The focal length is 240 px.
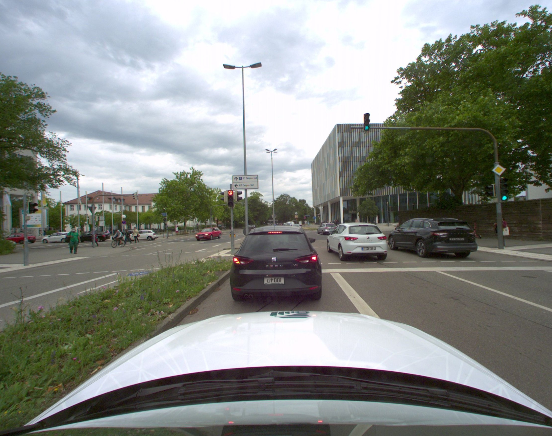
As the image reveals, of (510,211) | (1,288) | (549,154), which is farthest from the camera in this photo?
(549,154)

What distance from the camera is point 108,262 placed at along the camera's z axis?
12.4 meters

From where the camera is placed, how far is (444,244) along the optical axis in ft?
27.2

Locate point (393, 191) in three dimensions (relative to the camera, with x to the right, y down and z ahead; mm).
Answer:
(32381, -7224, 64717)

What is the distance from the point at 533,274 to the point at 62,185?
116 feet

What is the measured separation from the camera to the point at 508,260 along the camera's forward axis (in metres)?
8.24

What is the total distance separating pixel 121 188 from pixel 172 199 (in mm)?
15015

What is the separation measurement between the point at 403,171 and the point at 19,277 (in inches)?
907

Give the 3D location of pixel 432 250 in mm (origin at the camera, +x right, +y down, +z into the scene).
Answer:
(5921, 1215, 8776)

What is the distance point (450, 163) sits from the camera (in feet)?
49.2

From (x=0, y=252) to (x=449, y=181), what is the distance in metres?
37.2

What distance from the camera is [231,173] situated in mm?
16284

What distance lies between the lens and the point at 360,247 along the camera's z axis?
7.97m

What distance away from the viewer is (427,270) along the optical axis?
6.83 m

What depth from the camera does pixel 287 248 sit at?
423 cm

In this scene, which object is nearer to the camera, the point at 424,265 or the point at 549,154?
the point at 424,265

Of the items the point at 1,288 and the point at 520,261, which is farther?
the point at 520,261

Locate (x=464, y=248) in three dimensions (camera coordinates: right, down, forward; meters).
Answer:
(6.63, 1.07, 8.11)

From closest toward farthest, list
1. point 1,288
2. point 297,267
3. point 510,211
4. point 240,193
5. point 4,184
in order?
point 297,267
point 1,288
point 240,193
point 510,211
point 4,184

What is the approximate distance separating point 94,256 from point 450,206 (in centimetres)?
2581

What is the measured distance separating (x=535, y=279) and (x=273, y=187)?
38440mm

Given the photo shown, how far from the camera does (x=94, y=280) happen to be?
296 inches

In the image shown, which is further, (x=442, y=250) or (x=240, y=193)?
(x=240, y=193)
